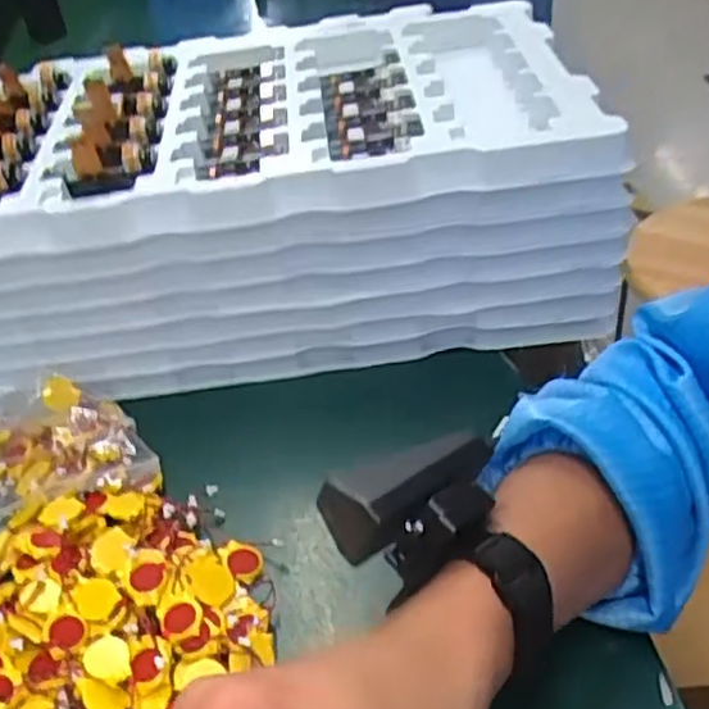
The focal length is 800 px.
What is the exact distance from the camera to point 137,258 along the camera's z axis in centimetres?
44.9

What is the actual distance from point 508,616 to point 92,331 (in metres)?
0.307

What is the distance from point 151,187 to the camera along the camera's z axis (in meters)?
0.450

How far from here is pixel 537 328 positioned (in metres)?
0.498

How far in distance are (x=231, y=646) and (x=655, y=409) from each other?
0.218 meters

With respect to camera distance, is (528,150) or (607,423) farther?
(528,150)

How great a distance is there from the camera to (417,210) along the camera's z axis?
0.445 metres

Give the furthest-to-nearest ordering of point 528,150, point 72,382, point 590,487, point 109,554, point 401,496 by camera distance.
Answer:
point 72,382 > point 528,150 > point 109,554 > point 590,487 > point 401,496

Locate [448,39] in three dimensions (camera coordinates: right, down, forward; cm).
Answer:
(6.6, -22.1, 60.0)

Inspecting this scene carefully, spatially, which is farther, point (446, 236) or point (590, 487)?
point (446, 236)

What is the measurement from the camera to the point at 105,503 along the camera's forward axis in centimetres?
42.5

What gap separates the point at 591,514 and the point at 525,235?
192 millimetres

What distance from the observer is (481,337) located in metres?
0.499

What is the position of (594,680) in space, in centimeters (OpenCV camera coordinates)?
(10.1, 13.6, 32.4)

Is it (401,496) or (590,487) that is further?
(590,487)

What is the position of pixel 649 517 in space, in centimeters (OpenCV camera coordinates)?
(11.9, 6.6, 32.0)

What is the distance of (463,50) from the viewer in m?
0.604

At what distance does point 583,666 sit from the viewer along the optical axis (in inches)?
12.98

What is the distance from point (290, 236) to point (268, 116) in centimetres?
11.6

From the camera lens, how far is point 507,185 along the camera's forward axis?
43.7 cm

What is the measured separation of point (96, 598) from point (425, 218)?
25.9 cm

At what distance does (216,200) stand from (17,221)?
0.106 m

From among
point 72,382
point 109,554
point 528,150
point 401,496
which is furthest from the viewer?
point 72,382
